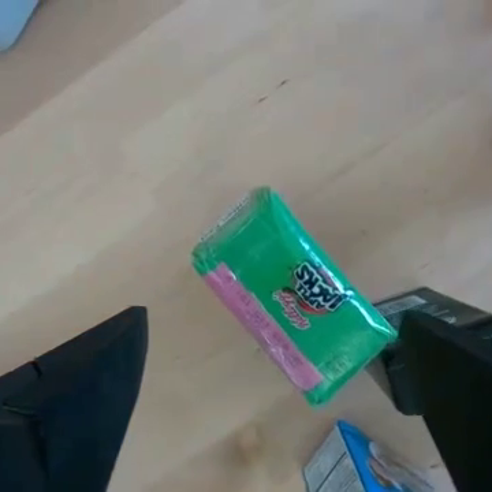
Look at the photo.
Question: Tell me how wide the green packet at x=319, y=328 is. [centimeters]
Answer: 3.7 cm

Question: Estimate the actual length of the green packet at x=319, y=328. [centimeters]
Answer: 7.2 cm

